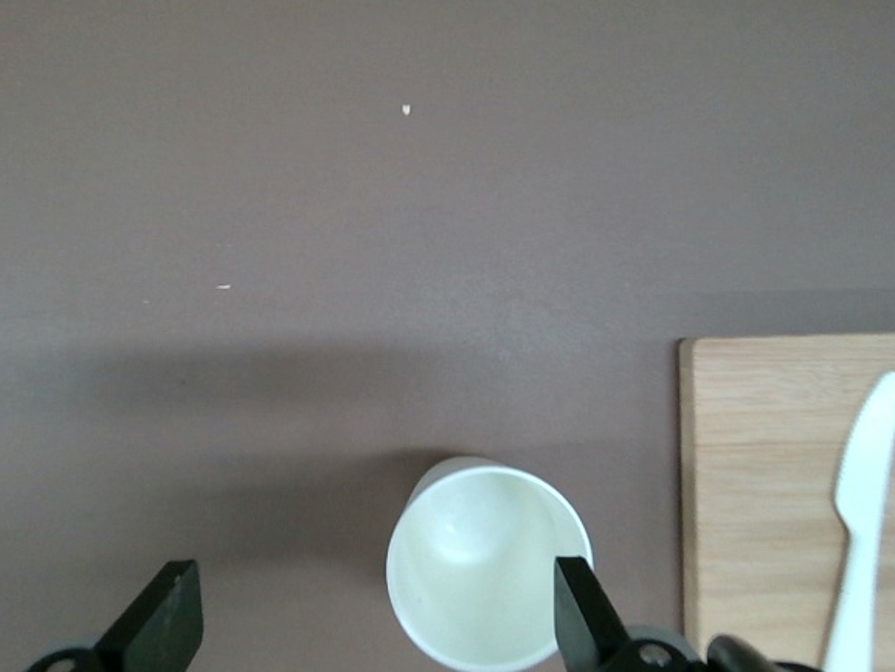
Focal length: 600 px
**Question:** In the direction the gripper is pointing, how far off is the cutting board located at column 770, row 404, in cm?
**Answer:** The axial distance from the jaws to the cutting board located at column 770, row 404 is 12.4cm.

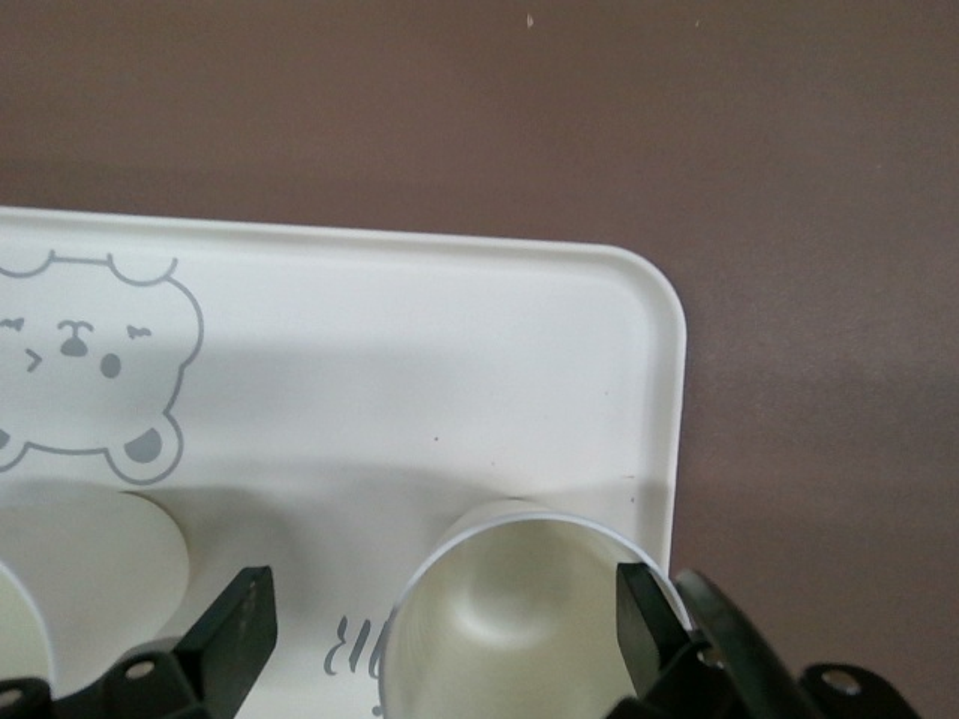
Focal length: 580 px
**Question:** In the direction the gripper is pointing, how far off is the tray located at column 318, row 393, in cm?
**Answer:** The axial distance from the jaws to the tray located at column 318, row 393 is 6.9cm.

